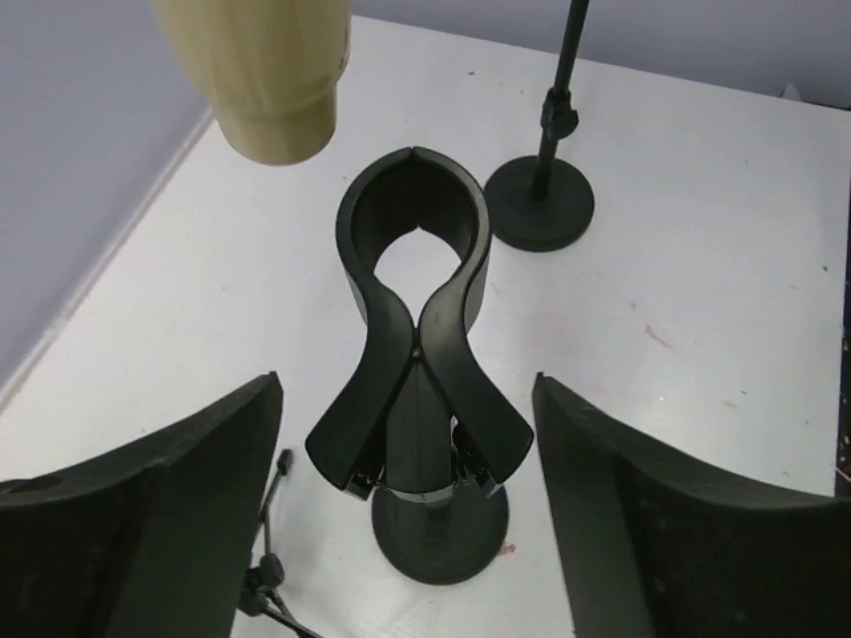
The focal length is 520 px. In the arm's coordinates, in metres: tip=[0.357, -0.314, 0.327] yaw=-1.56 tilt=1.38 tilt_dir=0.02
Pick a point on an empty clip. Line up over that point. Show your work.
Empty clip: pixel (412, 213)
Where the gripper would land: (406, 390)
Error right in the image ~ 0.004 m
Error up in the image ~ 0.051 m
Image right, in the arm's axes = (cos(yaw), sin(yaw)) = (cos(-1.56), sin(-1.56)) = (0.011, -1.000)
Image up, in the arm's axes = (-sin(yaw), cos(yaw)) = (1.000, 0.011)
Move = error right * image right + error up * image up = 0.004 * (0.011, -1.000) + 0.051 * (1.000, 0.011) = (0.051, -0.003) m
New position = tip + move = (0.357, -0.314) + (0.051, -0.003) = (0.408, -0.317) m
Distance to move = sqrt(0.051**2 + (-0.003)**2) = 0.051 m
Already lined up (within 0.02 m)? 0.051 >= 0.02, so no
